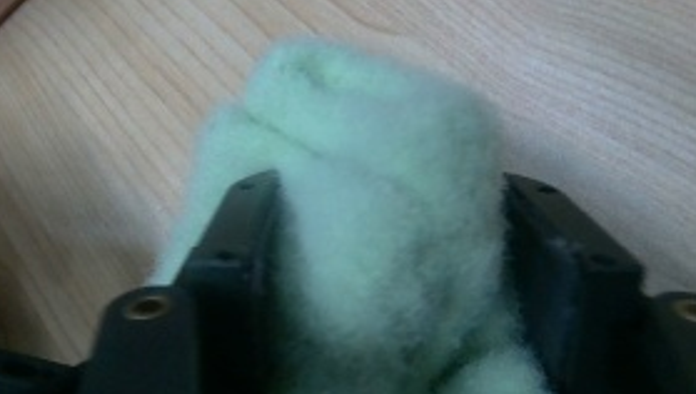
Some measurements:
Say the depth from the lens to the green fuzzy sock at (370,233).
~7.8 cm
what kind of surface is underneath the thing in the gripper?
It's above a light wood-grain surface.
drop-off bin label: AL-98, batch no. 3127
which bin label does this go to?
Bin AL-98
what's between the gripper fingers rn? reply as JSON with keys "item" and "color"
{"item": "fuzzy fabric", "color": "light green"}
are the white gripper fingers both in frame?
Both fingers are in frame, but they're black, not white.
